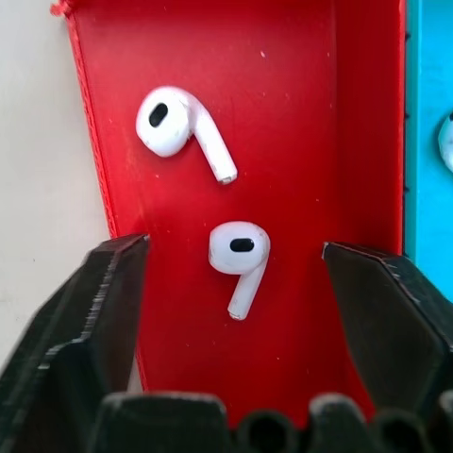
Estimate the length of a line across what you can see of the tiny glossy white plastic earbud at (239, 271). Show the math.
Actual span ≈ 2.9 cm
Endpoints: (239, 222), (239, 319)
Span in pixels = 319 − 222 = 97 px
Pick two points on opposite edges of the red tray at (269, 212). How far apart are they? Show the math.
Actual span ≈ 8.0 cm
Endpoints: (106, 212), (401, 212)
Span in pixels = 401 − 106 = 295 px
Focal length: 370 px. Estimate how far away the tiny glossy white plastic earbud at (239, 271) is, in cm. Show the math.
Depth = focal length × actual span / span in pixels = 370 × 2.9 / 97 = 11.1 cm
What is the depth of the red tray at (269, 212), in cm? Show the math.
Depth = focal length × actual span / span in pixels = 370 × 8.0 / 295 = 10.0 cm
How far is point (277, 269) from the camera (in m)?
0.113
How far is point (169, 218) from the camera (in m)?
0.112
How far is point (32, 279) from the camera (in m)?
0.120
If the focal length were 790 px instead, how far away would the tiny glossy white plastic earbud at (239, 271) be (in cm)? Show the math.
Depth = focal length × actual span / span in pixels = 790 × 2.9 / 97 = 23.6 cm
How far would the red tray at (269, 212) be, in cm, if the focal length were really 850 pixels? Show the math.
Depth = focal length × actual span / span in pixels = 850 × 8.0 / 295 = 23.1 cm
